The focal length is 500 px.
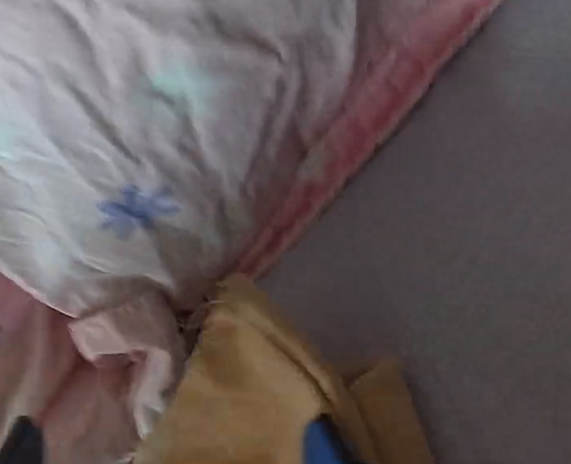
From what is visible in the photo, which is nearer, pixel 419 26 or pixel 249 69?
pixel 249 69

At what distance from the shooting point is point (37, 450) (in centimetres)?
9.2

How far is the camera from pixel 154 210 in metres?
0.154

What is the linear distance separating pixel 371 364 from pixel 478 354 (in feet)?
0.118

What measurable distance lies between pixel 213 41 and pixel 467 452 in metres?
0.121

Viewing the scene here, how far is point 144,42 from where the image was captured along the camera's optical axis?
11.4 cm

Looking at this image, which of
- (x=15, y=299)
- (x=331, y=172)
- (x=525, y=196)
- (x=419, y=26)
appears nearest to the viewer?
(x=525, y=196)

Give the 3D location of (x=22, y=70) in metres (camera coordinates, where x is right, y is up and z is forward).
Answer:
(-0.064, 0.044, 0.110)

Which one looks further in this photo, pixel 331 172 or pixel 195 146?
pixel 331 172

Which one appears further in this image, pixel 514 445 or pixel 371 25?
pixel 371 25

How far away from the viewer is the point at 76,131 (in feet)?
0.414

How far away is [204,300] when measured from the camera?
0.202m

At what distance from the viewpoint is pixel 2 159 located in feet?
0.416

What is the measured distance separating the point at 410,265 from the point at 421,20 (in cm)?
7.9

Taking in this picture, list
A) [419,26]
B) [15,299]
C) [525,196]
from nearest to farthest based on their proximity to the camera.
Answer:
1. [525,196]
2. [419,26]
3. [15,299]

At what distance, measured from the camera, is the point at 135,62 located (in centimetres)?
11.7

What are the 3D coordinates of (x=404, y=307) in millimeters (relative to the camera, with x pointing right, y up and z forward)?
(37, -22, 148)

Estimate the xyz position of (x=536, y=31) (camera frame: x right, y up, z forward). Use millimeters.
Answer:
(84, 66, 139)

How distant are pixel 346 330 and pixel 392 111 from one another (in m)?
0.078

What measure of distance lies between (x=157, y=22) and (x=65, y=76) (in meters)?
0.027

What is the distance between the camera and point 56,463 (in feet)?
0.698

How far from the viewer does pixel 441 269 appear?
142 mm

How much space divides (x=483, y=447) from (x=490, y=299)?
0.126ft
